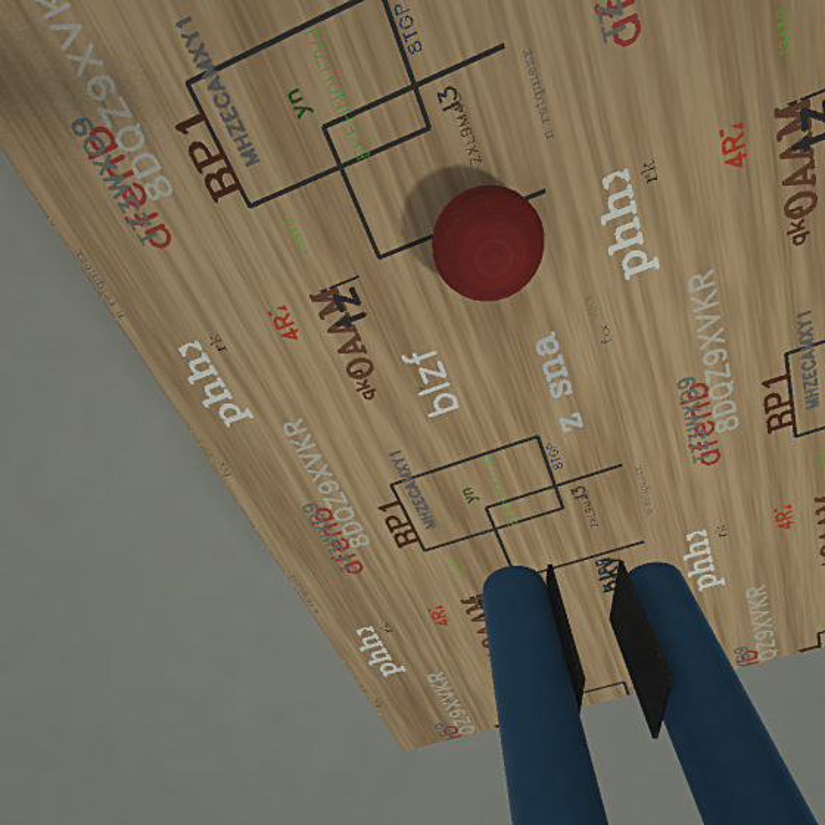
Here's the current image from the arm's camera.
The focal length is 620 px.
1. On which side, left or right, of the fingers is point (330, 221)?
Left
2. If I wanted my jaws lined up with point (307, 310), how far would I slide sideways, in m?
Left by 0.104 metres
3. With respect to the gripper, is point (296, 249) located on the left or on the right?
Left
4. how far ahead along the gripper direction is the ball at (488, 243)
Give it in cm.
Approx. 25.0 centimetres
